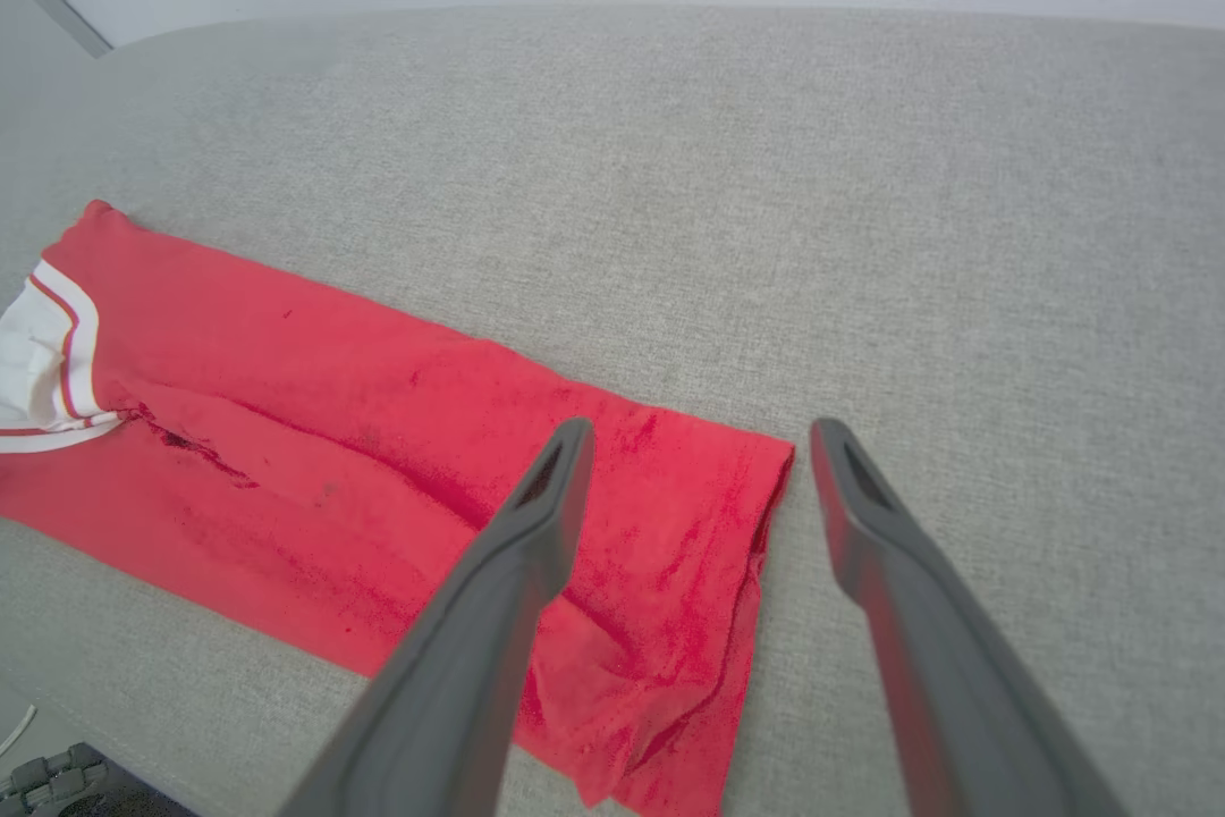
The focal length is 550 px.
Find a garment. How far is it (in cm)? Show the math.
Position in the image: (247, 432)
Edge pixels: (316, 654), (432, 324)
Size in the image = √((432 − 316)² + (654 − 324)²) = 350 px
Real size ≈ 13.5 cm
Distance from the camera = focal length × real size / size in the image = 550 × 13.5 / 350 = 21.2 cm
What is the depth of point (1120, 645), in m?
0.17
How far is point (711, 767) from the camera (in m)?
0.17
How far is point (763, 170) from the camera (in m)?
0.27
